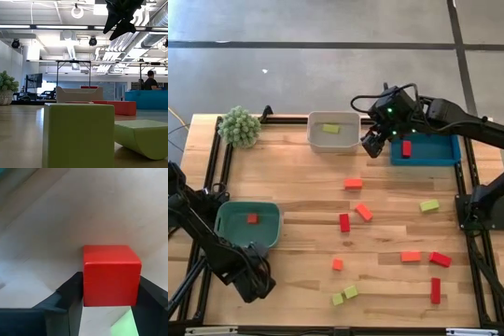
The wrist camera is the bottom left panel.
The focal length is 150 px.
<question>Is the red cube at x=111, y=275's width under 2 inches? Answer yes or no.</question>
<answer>Yes.</answer>
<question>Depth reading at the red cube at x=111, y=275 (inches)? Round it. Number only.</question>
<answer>3</answer>
